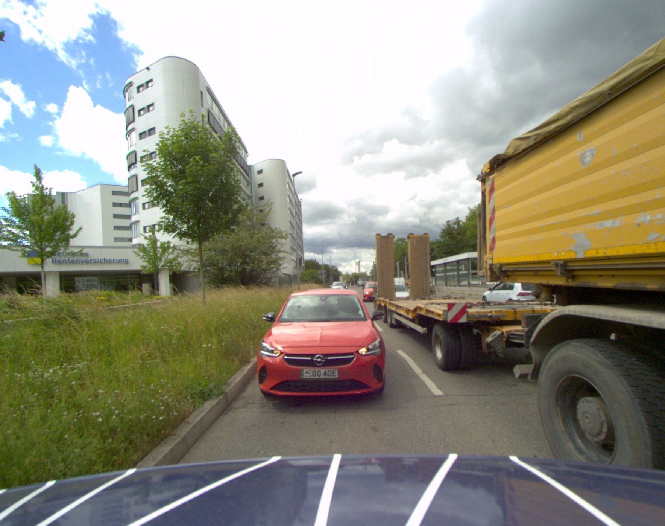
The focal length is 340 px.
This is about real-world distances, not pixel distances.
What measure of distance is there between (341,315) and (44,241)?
54.8 feet

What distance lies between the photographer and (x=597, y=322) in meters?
2.79

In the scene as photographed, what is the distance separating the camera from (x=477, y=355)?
5.53 metres

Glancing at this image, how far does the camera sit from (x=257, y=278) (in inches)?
839

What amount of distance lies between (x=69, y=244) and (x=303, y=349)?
17.2 m

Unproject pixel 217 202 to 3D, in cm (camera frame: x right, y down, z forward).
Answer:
(-378, -196, 1158)

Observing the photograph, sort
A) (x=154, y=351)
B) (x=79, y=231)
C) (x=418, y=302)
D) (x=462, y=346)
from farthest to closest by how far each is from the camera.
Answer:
(x=79, y=231), (x=418, y=302), (x=154, y=351), (x=462, y=346)

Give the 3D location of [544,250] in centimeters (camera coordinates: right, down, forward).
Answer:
(159, -9, 254)

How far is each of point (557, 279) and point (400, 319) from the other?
300 inches

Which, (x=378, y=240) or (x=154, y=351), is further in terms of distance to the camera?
(x=378, y=240)

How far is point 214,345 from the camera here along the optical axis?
6.71 m

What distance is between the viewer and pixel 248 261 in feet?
60.3

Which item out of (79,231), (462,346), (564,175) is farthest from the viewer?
(79,231)

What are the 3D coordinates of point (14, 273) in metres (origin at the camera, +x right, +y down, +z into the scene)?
(-30.74, 1.08, 33.71)

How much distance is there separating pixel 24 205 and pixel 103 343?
47.5 ft

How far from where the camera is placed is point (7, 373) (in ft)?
16.5

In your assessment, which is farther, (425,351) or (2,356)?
(425,351)

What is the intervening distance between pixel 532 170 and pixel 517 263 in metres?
0.76

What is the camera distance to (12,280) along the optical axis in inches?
1536

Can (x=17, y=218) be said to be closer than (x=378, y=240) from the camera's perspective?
No

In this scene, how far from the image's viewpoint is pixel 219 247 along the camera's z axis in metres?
18.7

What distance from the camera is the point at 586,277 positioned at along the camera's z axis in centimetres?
209

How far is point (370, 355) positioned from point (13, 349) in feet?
21.4
